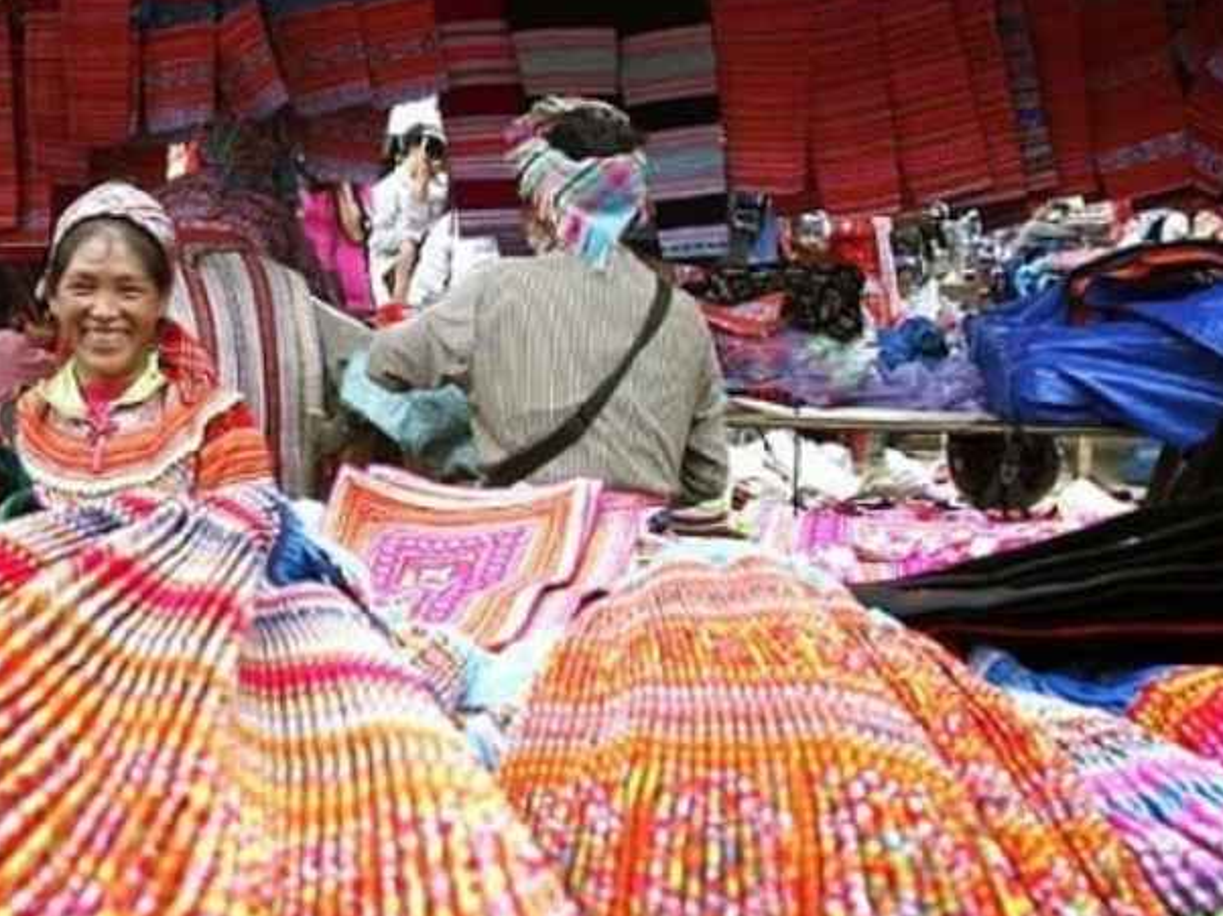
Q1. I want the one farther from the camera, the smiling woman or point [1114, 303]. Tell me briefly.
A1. I'd go with point [1114, 303].

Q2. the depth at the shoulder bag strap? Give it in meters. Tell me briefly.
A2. Looks like 4.38 m.

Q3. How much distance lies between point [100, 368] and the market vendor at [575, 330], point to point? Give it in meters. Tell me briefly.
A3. roughly 0.79 m

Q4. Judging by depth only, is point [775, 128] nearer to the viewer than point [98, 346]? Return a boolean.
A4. false

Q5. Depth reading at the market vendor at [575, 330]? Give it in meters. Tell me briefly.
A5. 4.43 m or so.

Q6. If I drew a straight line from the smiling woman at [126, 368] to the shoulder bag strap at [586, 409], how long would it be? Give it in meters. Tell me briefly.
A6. Close to 0.76 m.

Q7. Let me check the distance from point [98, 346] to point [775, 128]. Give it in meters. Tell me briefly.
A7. 1.43 m or so.

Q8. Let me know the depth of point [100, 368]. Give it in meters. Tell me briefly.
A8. Maybe 4.38 m.

